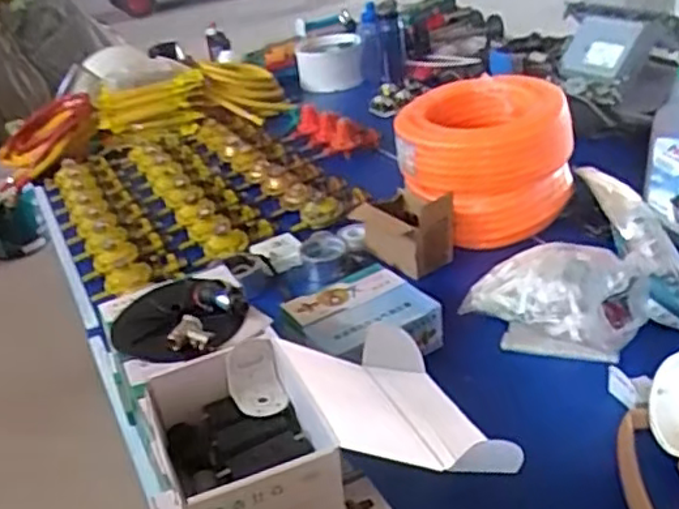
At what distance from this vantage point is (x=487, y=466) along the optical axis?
26.16 inches

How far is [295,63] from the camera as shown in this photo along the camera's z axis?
8.753 feet

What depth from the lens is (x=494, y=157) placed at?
131.3 centimetres

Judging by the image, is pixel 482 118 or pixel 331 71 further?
pixel 331 71

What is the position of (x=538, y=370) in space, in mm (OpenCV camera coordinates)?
(281, 163, 1045)

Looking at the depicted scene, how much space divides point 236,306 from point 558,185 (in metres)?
0.710

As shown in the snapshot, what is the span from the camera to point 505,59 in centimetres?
204.6

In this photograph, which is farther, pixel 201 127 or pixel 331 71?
pixel 331 71

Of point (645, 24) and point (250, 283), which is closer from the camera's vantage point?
point (250, 283)

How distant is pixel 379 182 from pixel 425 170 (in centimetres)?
22.7

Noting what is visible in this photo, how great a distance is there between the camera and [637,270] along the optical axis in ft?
3.349

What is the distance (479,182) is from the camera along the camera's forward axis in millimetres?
1317

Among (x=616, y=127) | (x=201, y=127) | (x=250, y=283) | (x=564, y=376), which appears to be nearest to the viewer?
(x=564, y=376)

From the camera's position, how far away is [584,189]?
139.2 cm

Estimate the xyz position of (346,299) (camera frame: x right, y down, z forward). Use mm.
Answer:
(10, 67, 1088)

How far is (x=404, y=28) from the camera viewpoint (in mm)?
2577

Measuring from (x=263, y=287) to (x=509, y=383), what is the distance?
1.637 feet

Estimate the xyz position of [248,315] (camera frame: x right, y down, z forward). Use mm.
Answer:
(-115, 77, 930)

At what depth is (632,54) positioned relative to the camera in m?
1.914

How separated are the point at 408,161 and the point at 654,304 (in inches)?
21.02

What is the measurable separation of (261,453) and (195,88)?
5.191 ft

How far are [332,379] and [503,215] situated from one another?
27.59 inches

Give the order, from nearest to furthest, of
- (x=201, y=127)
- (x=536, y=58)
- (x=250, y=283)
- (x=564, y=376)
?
(x=564, y=376) < (x=250, y=283) < (x=201, y=127) < (x=536, y=58)
